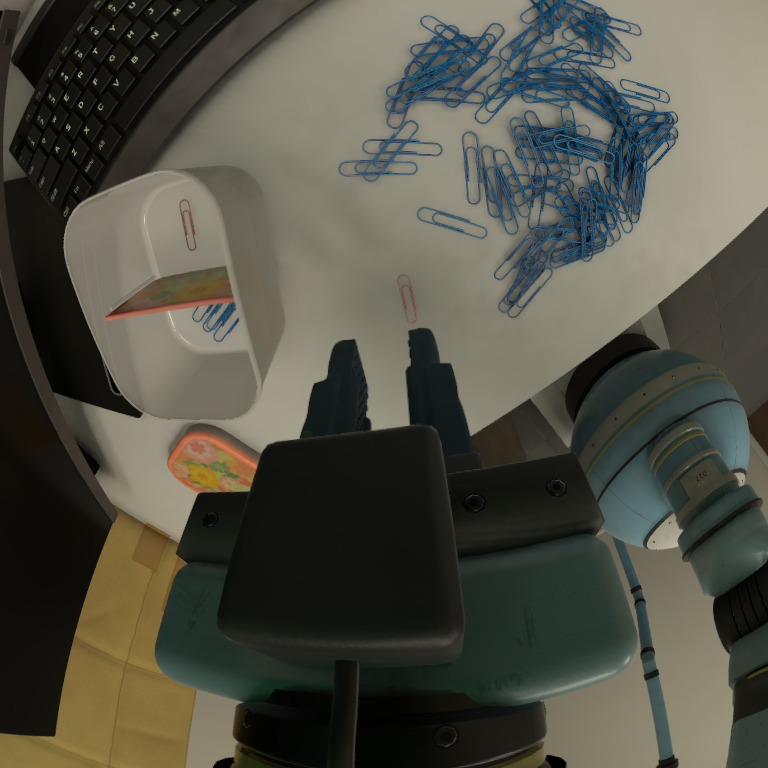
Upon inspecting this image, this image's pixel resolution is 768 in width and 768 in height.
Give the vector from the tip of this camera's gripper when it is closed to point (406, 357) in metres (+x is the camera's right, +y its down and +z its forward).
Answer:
(0.016, -0.009, 0.106)

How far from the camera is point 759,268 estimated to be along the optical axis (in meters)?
0.823

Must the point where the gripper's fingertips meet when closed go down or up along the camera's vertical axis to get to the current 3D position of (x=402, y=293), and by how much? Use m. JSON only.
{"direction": "up", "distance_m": 0.051}

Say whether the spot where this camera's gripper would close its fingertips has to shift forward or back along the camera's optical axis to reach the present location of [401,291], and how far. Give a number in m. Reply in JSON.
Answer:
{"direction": "forward", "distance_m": 0.073}

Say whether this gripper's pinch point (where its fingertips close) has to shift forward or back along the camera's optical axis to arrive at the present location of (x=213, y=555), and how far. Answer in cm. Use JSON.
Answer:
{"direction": "back", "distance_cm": 9.4}

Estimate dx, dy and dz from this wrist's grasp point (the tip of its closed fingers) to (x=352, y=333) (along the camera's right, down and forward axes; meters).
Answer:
(-0.024, -0.026, 0.094)

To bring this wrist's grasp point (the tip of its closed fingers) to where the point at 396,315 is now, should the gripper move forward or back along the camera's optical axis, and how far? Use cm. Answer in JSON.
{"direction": "forward", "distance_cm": 8.5}

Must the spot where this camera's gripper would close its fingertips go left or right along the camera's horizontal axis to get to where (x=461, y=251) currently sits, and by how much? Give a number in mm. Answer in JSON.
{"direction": "right", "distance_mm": 49}

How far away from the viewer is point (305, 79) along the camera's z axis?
0.145m

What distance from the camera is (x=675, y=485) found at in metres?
0.462

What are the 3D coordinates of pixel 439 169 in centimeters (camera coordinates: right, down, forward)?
(3.4, -13.0, 18.1)

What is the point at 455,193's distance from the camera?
190 millimetres

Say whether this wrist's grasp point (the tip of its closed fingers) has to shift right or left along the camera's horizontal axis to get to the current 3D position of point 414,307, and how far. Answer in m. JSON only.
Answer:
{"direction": "right", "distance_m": 0.020}

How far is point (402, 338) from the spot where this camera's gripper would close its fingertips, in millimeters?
99

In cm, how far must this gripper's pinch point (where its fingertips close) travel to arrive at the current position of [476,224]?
11.6

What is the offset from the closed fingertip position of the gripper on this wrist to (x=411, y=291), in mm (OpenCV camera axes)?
(17, -52, 73)

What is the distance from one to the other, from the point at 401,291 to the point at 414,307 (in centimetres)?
1.5

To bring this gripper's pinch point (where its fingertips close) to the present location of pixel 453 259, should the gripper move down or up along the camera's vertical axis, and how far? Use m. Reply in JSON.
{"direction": "up", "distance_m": 0.071}
